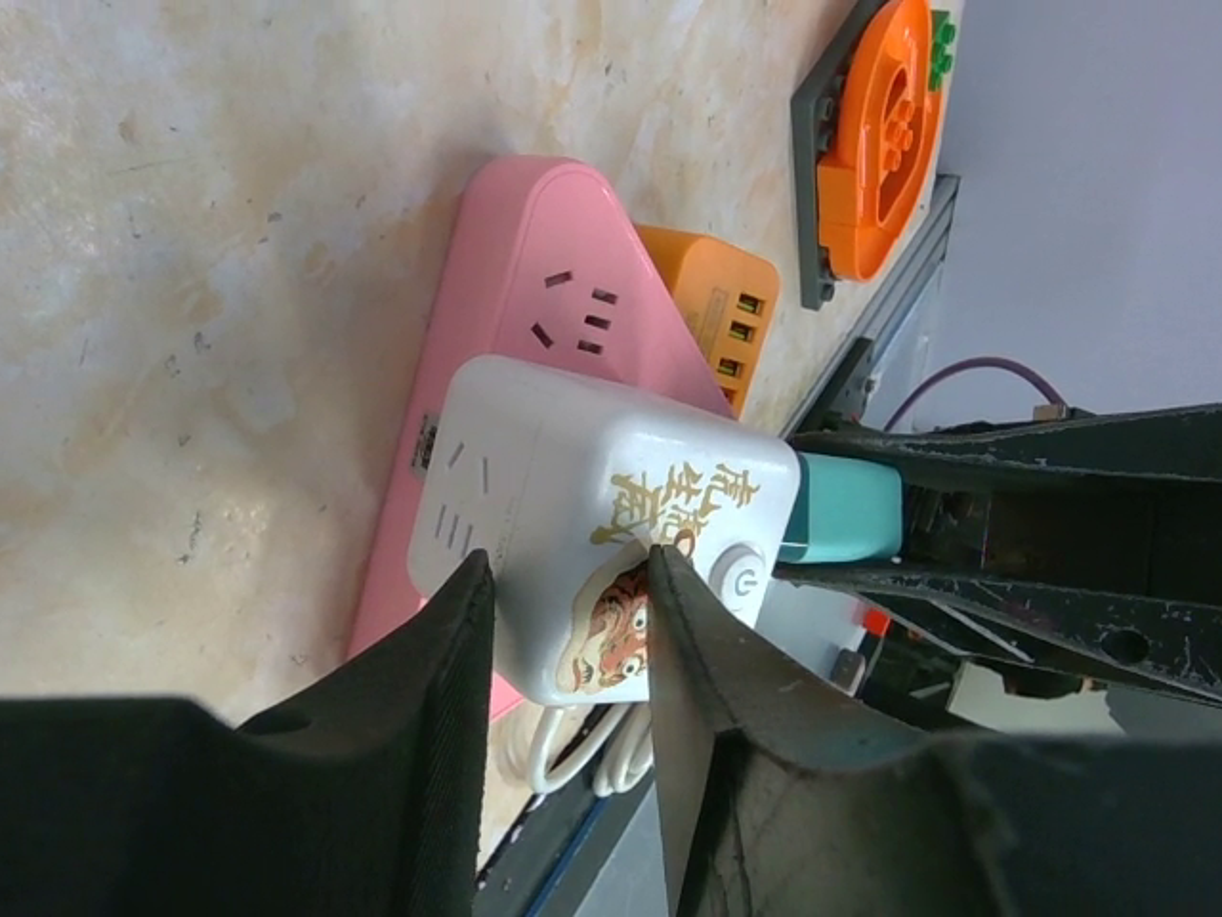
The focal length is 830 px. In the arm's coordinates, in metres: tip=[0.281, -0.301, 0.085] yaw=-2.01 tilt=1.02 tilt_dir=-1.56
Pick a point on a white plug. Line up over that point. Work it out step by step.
White plug: pixel (587, 469)
Where the gripper would land: (574, 565)
Error right in the image ≈ 0.000 m
Error up in the image ≈ 0.021 m
Image right, in the arm's axes = (cos(yaw), sin(yaw)) = (cos(-2.01), sin(-2.01)) = (-0.425, -0.905)
Image up, in the arm's axes = (-sin(yaw), cos(yaw)) = (0.905, -0.425)
Move = error right · image right + error up · image up = 0.000 · (-0.425, -0.905) + 0.021 · (0.905, -0.425) = (0.019, -0.009) m
New position = tip + move = (0.281, -0.301) + (0.019, -0.009) = (0.300, -0.310) m
Distance to move = √(0.019² + (-0.009)²) = 0.021 m
Lined up to begin with (within 0.02 m)? 0.021 ≥ 0.02, so no
